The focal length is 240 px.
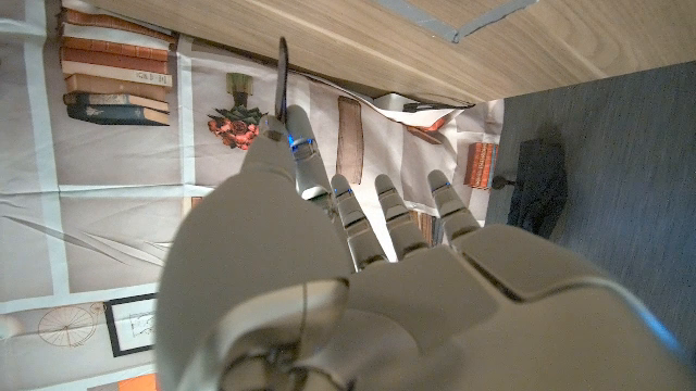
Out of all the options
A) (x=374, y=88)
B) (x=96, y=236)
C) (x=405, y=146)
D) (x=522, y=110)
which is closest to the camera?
(x=96, y=236)

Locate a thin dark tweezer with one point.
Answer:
[282,79]

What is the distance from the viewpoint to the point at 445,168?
61.9 cm

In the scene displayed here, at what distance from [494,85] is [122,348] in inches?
28.96

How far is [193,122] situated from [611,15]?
51.6 centimetres

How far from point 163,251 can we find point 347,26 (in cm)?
42.5

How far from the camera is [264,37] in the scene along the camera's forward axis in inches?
14.07

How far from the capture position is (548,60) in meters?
0.302

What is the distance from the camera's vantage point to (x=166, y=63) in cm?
36.9

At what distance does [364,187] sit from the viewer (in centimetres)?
48.0

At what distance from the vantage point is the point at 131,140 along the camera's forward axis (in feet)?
1.202

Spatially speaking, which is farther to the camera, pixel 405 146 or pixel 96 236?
pixel 405 146

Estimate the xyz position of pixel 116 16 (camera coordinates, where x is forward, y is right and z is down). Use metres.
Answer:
(0.354, -0.330, -0.249)

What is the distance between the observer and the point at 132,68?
0.355 m

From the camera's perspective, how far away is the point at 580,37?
0.834ft

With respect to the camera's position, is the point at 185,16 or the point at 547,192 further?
the point at 547,192

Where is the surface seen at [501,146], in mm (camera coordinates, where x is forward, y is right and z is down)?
(1548, 1018, -328)

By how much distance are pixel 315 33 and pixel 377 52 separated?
0.090 m
